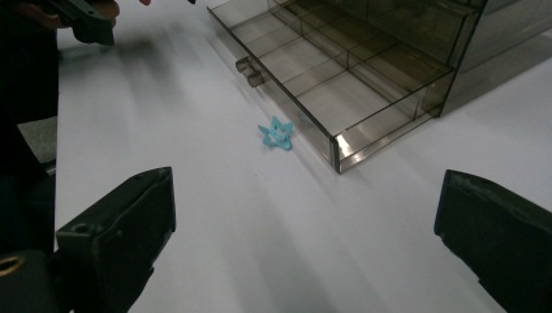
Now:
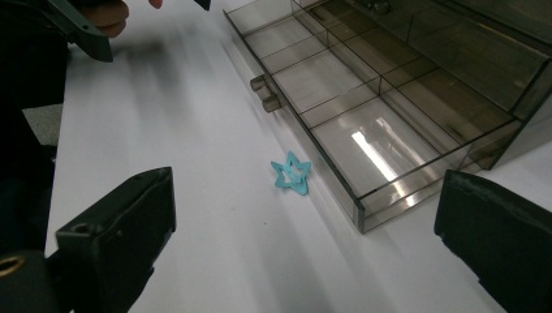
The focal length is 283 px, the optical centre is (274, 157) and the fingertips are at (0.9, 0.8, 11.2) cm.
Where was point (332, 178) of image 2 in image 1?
[311, 133]
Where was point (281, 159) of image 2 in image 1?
[266, 124]
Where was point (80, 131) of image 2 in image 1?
[78, 118]
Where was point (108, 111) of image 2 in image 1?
[105, 100]
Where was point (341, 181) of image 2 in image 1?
[317, 125]
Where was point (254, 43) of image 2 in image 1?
[238, 35]
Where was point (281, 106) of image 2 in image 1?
[264, 81]
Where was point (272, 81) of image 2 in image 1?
[256, 60]
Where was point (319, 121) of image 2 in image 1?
[298, 93]
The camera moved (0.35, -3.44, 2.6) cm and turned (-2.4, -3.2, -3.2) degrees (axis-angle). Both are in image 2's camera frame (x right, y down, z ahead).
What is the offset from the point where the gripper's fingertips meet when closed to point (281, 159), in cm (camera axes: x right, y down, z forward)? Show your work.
Match in image 1: (266, 124)
Lens distortion: small
Corrected for the turn = (266, 124) rotated by (2.4, 3.2, 3.2) degrees = (284, 112)
Parallax in y = 112 - 159 = -47 px
Pixels from centre = 112 - 157 = -45 px
Depth = (focal length * move down - pixels from centre * move ahead) / parallax = (283 * (-3.44) - (-45) * 2.6) / (-47) = (-973.52 - (-117)) / (-47) = -856.52 / (-47) = 18.2 cm
Right of the camera = (x - centre x) * depth / focal length = (281 - 274) * 18.2 / 283 = 0.5 cm
Down from the camera = (y - centre y) * depth / focal length = (159 - 157) * 18.2 / 283 = 0.1 cm
From the fingertips = (right, down, depth) - fingertips = (0.5, 0.1, 18.2) - (0.9, 0.8, 11.2) = (-0.4, -0.7, 7.0) cm
Between the fingers? no
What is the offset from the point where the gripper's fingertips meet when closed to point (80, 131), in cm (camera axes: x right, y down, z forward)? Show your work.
Match in image 1: (78, 118)
Lens distortion: small
Corrected for the turn = (78, 118) rotated by (2.4, 3.2, 3.2) degrees = (102, 97)
Parallax in y = 97 - 131 = -34 px
Pixels from centre = 97 - 157 = -60 px
Depth = (focal length * move down - pixels from centre * move ahead) / parallax = (283 * (-3.44) - (-60) * 2.6) / (-34) = (-973.52 - (-156)) / (-34) = -817.52 / (-34) = 24.0 cm
Right of the camera: about -16.6 cm
Down from the camera: about -2.3 cm
From the fingertips = (right, down, depth) - fingertips = (-16.6, -2.3, 24.0) - (0.9, 0.8, 11.2) = (-17.5, -3.1, 12.8) cm
Between the fingers? no
